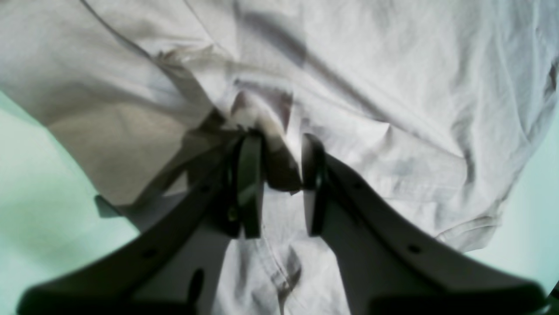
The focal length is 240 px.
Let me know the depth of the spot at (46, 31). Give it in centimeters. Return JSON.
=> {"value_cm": 8.3}
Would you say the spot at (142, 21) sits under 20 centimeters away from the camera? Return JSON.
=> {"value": true}
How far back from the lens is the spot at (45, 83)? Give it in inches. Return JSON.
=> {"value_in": 3.3}
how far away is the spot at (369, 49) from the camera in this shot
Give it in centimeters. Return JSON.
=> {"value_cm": 13.6}
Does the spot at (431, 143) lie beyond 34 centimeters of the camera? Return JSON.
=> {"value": false}
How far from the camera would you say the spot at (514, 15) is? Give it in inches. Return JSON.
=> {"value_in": 6.1}
